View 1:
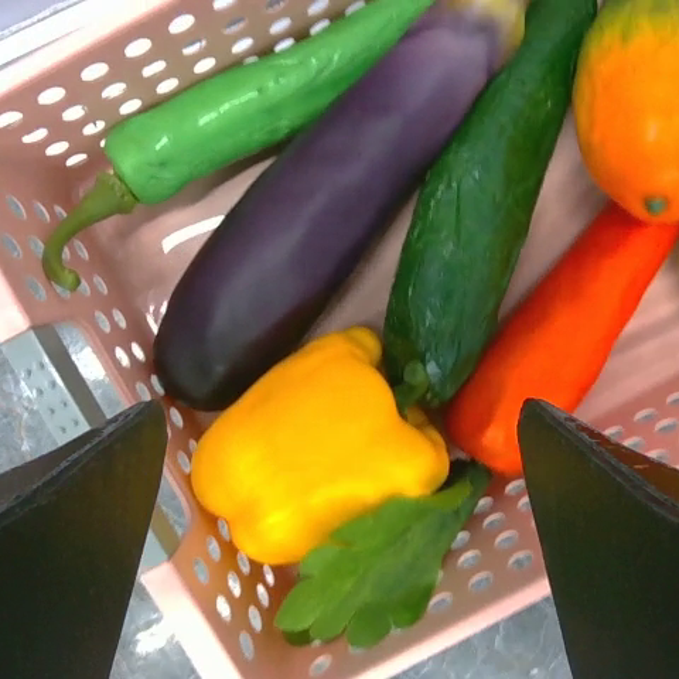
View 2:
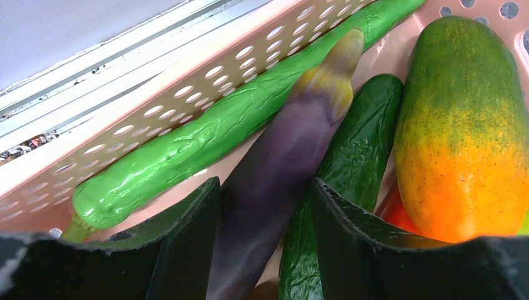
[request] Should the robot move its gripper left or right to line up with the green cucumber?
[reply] left
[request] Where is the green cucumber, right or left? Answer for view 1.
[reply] right
